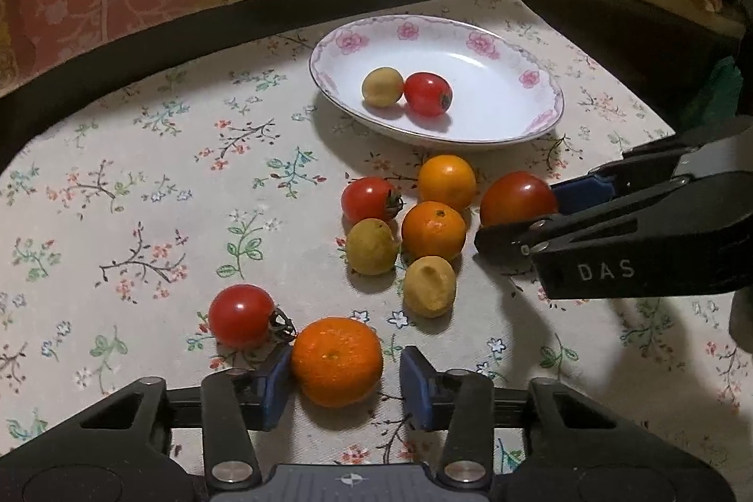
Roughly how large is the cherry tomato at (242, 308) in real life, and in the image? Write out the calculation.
Actual size ≈ 2.7 cm
Endpoints: (232, 347), (249, 285)
Size in the image = √((249 - 232)² + (347 - 285)²) = 64 px
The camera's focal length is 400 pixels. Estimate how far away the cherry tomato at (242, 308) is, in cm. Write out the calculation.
Distance = focal length · actual size / size in the image = 400 · 2.7 / 64 = 16.9 cm
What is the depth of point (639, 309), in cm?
18.2
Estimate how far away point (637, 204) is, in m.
0.11
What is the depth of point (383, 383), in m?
0.16
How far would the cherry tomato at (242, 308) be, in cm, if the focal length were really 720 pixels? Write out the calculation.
Distance = focal length · actual size / size in the image = 720 · 2.7 / 64 = 30.4 cm
